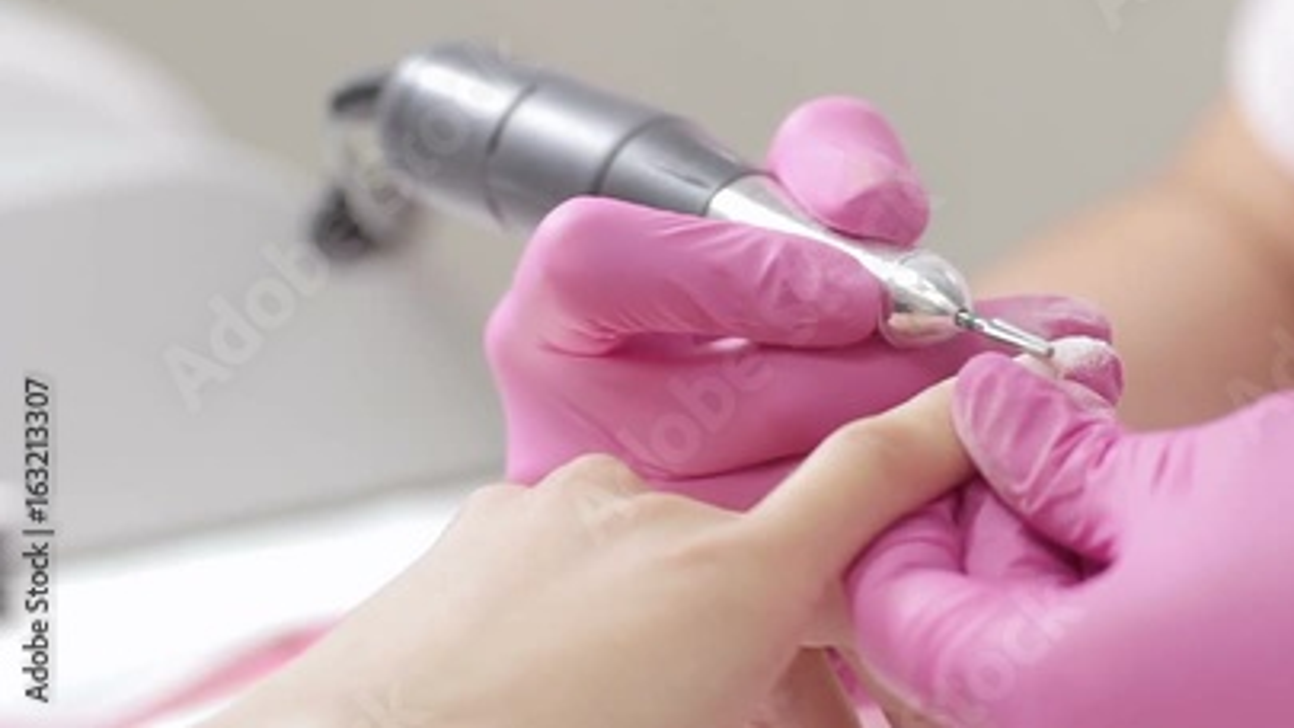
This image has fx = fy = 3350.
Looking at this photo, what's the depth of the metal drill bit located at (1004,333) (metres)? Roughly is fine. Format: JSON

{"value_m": 0.60}

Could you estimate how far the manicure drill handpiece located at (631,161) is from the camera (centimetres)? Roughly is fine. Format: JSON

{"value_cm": 64}

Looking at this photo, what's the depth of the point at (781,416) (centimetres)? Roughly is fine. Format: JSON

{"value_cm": 61}

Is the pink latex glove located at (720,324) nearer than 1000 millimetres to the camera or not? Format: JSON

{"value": true}

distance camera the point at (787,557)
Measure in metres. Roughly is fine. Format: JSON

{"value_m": 0.57}

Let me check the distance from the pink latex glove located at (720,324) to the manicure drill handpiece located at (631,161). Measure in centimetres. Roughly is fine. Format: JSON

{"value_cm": 5}

